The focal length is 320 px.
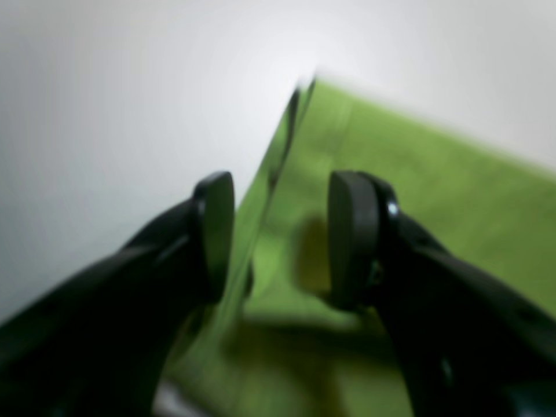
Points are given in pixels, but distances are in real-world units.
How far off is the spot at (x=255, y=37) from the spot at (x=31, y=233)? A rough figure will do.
about 14 centimetres

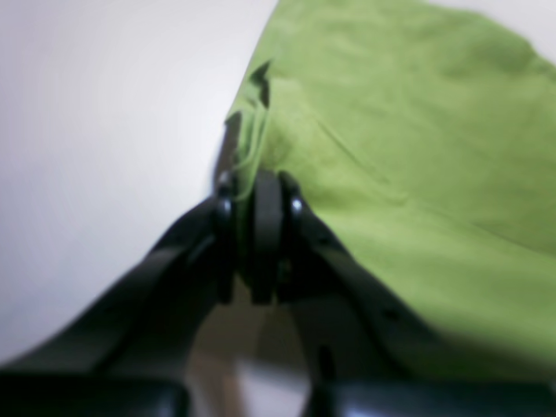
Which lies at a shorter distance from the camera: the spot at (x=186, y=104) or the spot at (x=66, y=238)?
the spot at (x=66, y=238)

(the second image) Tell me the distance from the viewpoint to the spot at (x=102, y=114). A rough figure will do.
about 18 centimetres

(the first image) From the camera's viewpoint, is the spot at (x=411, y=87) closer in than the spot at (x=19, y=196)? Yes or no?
no

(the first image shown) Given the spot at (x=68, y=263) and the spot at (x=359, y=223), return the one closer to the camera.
the spot at (x=359, y=223)

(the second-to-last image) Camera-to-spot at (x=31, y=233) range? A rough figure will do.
about 14 centimetres

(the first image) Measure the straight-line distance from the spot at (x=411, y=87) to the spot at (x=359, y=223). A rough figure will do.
about 11 centimetres

